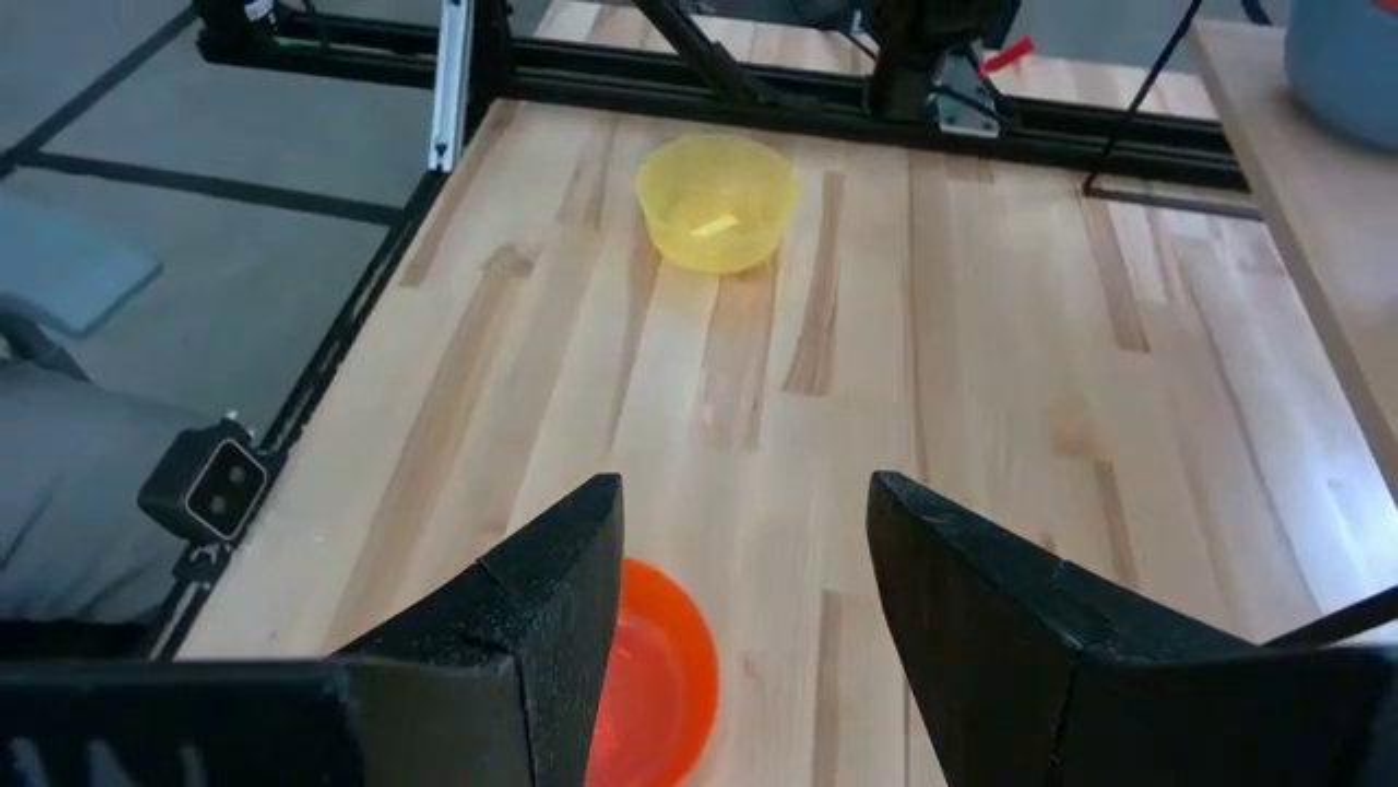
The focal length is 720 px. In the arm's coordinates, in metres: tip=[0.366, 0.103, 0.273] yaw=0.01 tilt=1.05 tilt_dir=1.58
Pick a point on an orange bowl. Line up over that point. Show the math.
Orange bowl: pixel (658, 711)
Going straight down, the gripper lands: below the image
Gap right in the image ≈ -0.027 m
Gap up in the image ≈ 0.045 m
Image right, in the arm's axes = (cos(yaw), sin(yaw)) = (cos(0.01), sin(0.01)) = (1.000, 0.010)
Image up, in the arm's axes = (-sin(yaw), cos(yaw)) = (-0.010, 1.000)
Move = gap right × image right + gap up × image up = -0.027 × (1.000, 0.010) + 0.045 × (-0.010, 1.000) = (-0.027, 0.045) m
Goal = tip + move = (0.366, 0.103) + (-0.027, 0.045) = (0.339, 0.148) m
Distance to move = √((-0.027)² + 0.045²) = 0.052 m
Lined up already (within 0.02 m)? 0.052 ≥ 0.02, so no
